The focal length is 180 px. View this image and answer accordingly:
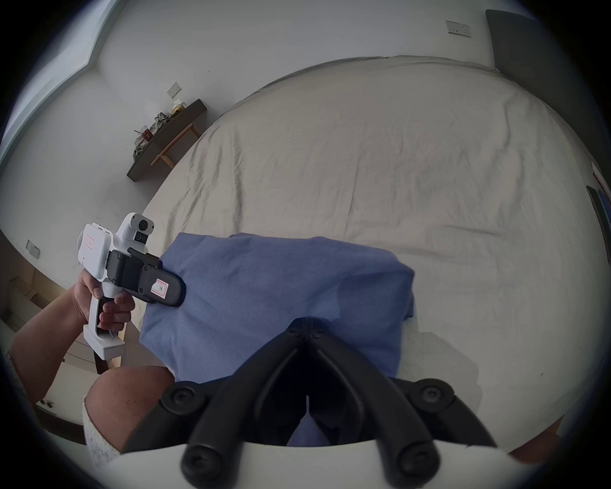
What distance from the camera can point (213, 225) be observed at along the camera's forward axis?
10.10 inches

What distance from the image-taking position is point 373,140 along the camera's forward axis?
215 mm

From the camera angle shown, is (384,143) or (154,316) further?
(384,143)

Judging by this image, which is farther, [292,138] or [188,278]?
[292,138]

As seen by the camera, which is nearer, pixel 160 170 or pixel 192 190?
pixel 192 190

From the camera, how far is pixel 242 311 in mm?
144

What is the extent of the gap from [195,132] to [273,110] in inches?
40.19

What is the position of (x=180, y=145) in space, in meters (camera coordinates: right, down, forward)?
(-0.949, -0.755, 1.034)

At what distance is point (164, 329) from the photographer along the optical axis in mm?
152

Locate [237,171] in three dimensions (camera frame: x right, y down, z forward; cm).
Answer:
(-12.9, -14.1, 31.7)

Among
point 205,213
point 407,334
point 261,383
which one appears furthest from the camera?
point 205,213

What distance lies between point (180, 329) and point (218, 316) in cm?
5.5

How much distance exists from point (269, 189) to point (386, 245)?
173 mm

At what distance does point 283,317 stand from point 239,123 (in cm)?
71.7

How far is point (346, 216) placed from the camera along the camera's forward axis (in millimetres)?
171

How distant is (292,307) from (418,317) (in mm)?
94

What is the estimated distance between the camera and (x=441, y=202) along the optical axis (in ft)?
0.450

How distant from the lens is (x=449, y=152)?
157 mm

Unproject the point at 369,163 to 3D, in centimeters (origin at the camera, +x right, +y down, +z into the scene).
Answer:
(7.7, -9.7, 19.5)

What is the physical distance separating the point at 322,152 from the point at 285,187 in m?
0.079

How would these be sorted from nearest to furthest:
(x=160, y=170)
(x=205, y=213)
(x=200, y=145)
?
1. (x=205, y=213)
2. (x=200, y=145)
3. (x=160, y=170)

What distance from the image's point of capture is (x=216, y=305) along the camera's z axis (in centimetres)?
15.5

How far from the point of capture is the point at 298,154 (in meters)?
0.263
